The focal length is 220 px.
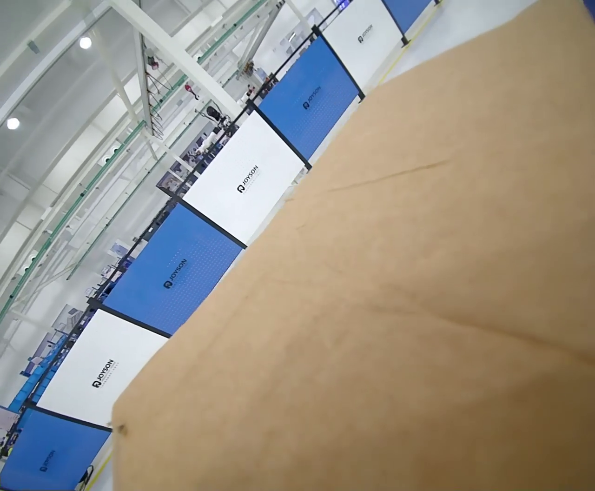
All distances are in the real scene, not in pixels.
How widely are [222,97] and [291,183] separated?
132.1cm

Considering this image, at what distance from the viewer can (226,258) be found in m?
2.840

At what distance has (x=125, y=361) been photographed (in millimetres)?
2441

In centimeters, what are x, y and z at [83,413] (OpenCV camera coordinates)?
(-230.9, 181.7, 226.2)

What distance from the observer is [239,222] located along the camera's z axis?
2.821 metres

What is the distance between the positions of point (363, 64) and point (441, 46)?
103.7 centimetres

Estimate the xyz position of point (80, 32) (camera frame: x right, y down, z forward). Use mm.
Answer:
(-2557, -2673, 2325)

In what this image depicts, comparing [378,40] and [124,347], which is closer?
[124,347]

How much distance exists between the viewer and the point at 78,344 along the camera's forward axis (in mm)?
2193

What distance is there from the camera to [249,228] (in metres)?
2.898

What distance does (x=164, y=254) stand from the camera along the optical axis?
250.3cm

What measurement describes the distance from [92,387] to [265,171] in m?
3.186

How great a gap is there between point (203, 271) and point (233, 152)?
147.5cm

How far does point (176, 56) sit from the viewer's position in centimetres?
233.8

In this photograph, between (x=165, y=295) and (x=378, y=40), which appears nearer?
(x=165, y=295)

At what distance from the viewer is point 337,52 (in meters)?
2.871

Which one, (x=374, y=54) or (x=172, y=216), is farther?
(x=374, y=54)

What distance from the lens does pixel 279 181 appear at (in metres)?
2.924

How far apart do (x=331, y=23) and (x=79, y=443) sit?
5986 mm

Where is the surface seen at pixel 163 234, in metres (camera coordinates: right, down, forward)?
(-1.417, -0.189, 2.466)

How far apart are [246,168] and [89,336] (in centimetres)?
254.4
